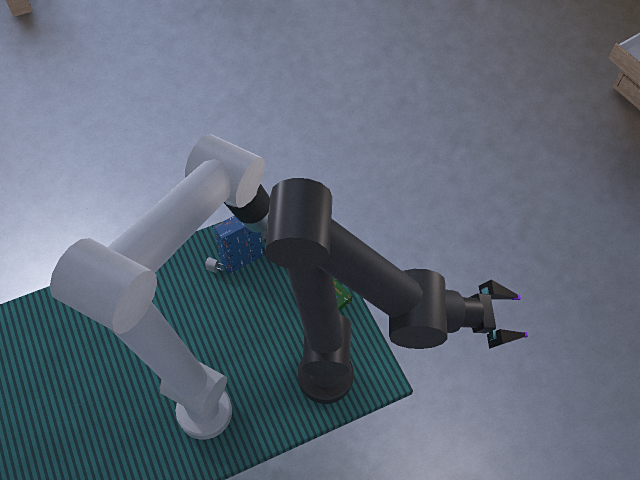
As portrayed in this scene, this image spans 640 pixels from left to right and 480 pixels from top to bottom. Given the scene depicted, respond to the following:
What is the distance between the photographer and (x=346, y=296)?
168.5cm

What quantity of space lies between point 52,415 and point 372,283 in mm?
858

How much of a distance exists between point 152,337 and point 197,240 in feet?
2.486

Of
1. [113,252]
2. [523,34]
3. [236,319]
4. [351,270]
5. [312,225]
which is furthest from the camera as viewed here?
[523,34]

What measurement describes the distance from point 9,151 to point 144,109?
1.842ft

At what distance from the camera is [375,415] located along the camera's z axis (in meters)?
2.398

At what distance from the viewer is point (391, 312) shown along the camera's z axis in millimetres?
1146

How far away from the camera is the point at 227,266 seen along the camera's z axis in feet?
5.607

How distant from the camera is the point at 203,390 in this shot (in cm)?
136.7

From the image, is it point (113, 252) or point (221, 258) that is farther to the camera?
point (221, 258)

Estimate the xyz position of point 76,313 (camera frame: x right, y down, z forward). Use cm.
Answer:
(-56.3, 17.0, 168.6)

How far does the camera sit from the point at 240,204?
3.853 ft

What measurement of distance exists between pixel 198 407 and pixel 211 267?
1.407ft

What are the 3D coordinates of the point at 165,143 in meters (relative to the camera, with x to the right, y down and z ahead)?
(-0.628, -0.392, 2.963)

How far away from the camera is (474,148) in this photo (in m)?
2.966

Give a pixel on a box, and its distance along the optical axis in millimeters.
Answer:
[237,244], 1657 millimeters

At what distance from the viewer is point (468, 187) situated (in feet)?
9.407

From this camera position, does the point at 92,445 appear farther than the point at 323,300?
Yes
